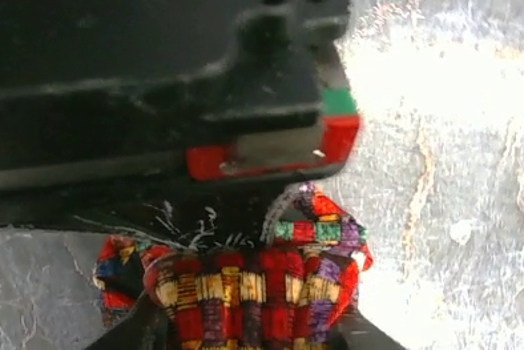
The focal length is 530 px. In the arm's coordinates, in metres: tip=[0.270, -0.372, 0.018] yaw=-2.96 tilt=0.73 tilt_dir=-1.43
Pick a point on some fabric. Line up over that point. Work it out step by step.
Fabric: at (253, 313)
Going straight down, the gripper lands at: (253, 287)
Gap right in the picture: about -0.001 m
Gap up in the picture: about 0.005 m (measured in the arm's xy plane; from this camera angle, the point appears below the landing spot)
Picture right, in the arm's axes = (cos(yaw), sin(yaw)) = (cos(-2.96), sin(-2.96)) = (-0.984, -0.181)
Picture up, in the arm's axes = (-sin(yaw), cos(yaw)) = (0.181, -0.984)
Move = gap right * picture right + gap up * picture up = -0.001 * (-0.984, -0.181) + 0.005 * (0.181, -0.984) = (0.002, -0.005) m
New position = tip + move = (0.270, -0.372) + (0.002, -0.005) = (0.272, -0.377) m
Length of the move = sqrt(0.002^2 + (-0.005)^2) = 0.005 m
Lined up already (within 0.02 m)? 0.005 < 0.02, so yes
